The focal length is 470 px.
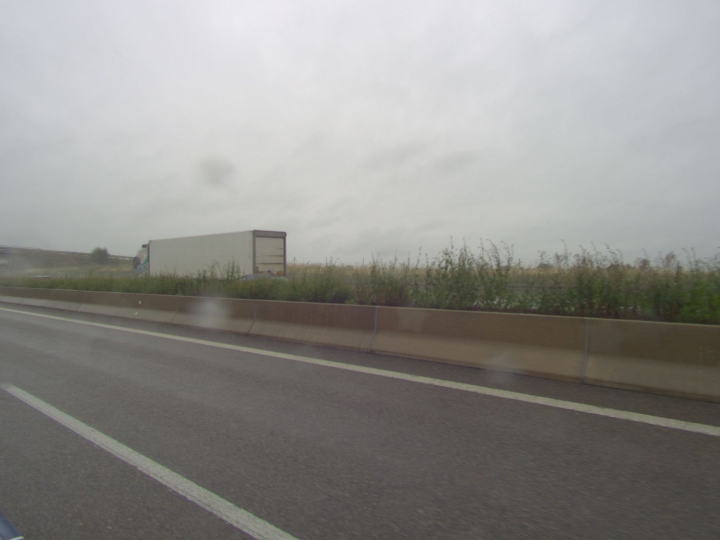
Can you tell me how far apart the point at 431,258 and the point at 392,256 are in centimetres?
92

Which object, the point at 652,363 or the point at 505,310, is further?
the point at 505,310

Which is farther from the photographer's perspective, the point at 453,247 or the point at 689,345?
the point at 453,247

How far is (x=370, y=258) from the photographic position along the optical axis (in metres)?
9.61

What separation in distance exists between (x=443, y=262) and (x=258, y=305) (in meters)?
4.26

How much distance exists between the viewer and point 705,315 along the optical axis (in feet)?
20.6

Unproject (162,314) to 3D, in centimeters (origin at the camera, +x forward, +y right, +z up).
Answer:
(1330, -561, -123)

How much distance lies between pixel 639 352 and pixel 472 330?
2176 millimetres

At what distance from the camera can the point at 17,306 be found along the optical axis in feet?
71.5

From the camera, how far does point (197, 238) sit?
32.5 meters

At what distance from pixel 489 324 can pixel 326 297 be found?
428cm

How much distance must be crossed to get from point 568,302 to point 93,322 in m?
13.7

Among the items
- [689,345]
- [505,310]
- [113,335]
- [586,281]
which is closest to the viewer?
[689,345]

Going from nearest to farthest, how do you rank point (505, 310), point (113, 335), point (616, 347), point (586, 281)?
1. point (616, 347)
2. point (586, 281)
3. point (505, 310)
4. point (113, 335)

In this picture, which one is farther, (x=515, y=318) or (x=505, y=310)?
(x=505, y=310)

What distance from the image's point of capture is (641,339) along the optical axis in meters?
5.85

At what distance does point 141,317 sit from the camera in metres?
14.1

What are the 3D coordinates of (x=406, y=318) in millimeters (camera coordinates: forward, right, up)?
(8023, 791, -795)

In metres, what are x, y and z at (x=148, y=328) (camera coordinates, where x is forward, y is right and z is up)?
(12.65, -5.73, -1.55)

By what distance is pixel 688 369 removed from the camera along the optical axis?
5.50 m

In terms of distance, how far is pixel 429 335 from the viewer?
25.3ft

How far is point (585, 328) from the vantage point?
246 inches

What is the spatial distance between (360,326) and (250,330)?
3091 mm
